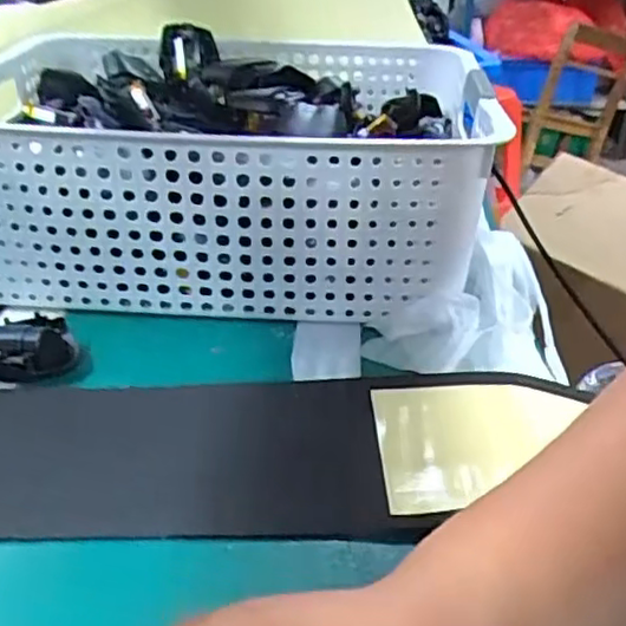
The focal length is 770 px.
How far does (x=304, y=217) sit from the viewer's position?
43.7 centimetres

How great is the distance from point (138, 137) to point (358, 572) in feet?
0.82

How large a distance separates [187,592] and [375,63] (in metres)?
0.46

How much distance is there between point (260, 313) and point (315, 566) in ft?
0.63

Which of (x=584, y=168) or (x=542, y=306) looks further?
(x=584, y=168)

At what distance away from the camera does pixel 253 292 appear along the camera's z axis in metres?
0.47

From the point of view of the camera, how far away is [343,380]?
424mm

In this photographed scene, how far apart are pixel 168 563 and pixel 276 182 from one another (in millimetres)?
208

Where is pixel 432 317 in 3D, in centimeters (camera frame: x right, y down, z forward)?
(7.3, 0.3, 47.1)

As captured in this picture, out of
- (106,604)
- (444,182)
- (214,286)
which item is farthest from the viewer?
(214,286)

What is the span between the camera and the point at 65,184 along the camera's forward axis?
43.5 cm

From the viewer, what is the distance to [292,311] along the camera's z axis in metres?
0.48

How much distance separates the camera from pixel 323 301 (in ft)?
1.56

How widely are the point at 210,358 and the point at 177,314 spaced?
50 mm

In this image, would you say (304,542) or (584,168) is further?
(584,168)

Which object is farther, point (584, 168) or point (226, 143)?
point (584, 168)

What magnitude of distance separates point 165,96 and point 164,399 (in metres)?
0.29

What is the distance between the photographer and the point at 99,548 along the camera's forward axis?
32.6cm

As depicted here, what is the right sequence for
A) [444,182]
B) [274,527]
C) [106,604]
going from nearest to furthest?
[106,604] → [274,527] → [444,182]

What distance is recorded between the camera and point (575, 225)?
1517mm

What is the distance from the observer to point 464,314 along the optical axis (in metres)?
0.46

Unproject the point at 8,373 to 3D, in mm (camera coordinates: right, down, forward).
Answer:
(-165, 33, 418)

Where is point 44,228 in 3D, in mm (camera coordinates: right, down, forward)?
(-158, -50, 455)
